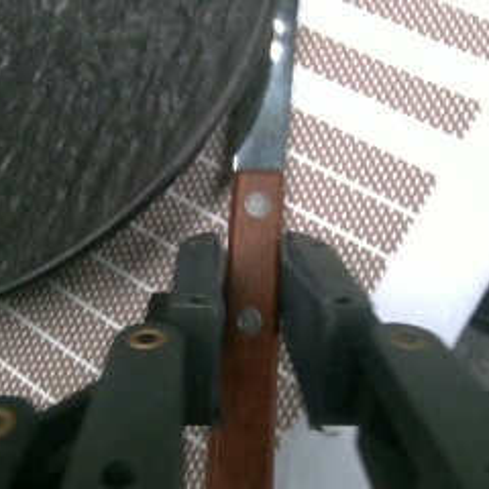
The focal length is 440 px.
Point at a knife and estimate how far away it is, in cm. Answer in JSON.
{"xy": [243, 435], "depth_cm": 8.8}
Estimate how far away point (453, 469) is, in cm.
4.6
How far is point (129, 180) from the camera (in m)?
0.10
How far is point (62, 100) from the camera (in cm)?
11.7
